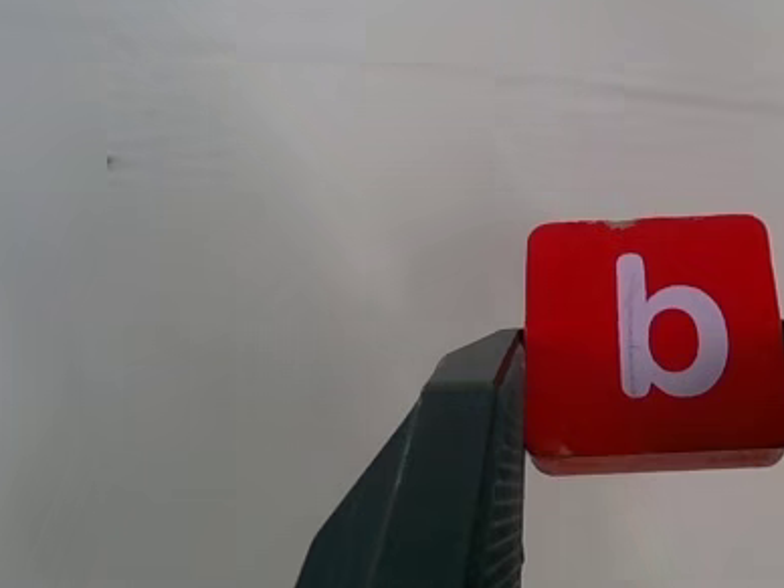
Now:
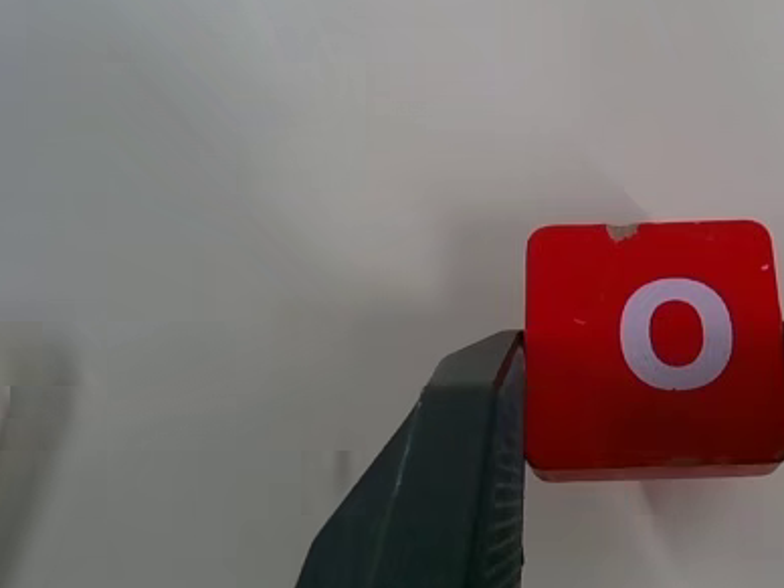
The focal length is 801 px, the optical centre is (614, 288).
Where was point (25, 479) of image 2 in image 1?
out of view
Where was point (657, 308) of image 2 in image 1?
moved
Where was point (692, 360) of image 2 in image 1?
moved
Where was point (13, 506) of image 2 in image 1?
out of view
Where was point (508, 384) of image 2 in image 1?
on the gripper
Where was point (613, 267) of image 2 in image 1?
moved
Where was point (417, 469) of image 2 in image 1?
on the gripper
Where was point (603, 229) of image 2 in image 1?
moved
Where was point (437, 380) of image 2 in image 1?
on the gripper
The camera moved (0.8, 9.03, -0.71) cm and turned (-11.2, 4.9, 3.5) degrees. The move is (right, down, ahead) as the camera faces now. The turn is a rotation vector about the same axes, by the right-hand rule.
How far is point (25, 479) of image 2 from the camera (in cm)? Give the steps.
In image 1: out of view, so can't triangulate
Depth ≈ 12.1 cm
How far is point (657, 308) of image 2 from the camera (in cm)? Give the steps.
In image 1: it moved, so can't triangulate
Depth ≈ 9.9 cm
